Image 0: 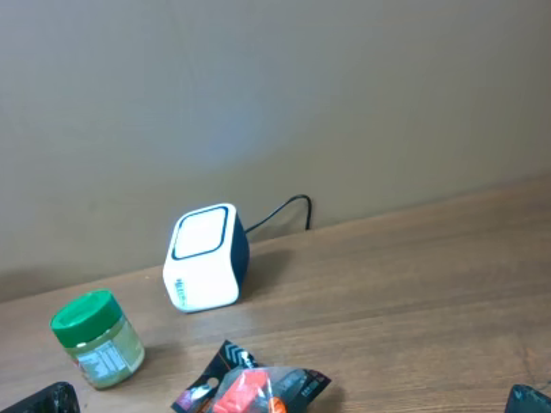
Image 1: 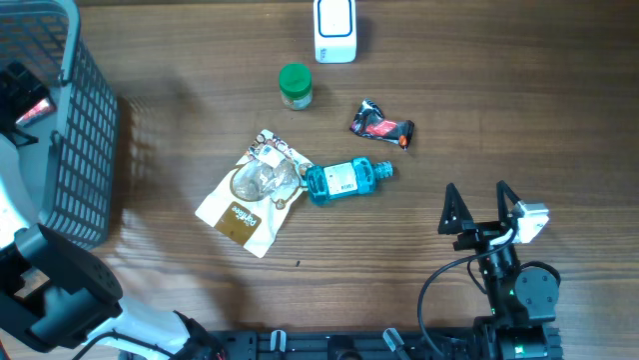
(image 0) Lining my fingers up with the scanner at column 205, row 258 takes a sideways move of ten centimetres to the left.
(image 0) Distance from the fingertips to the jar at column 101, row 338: thirty-nine centimetres.
